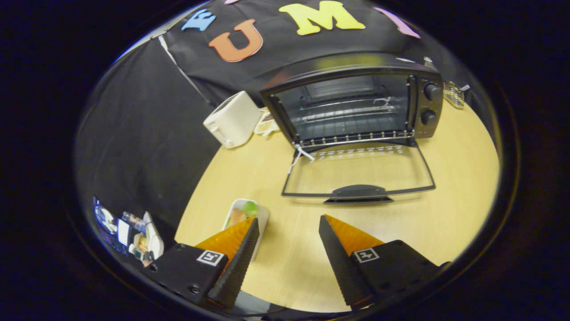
| point-to-point distance the small white tray at 262,213–point 246,234 (inches) | 6 |
| closest to lens, the small white tray at 262,213 or the curved handle at 358,192 | curved handle |
| sensor-to-point 207,188 distance (inches) | 17 |
| depth of the white rounded toaster at 232,119 (inches) | 17 |
| foreground pick, point 282,86 vs point 246,234 | point 246,234 |
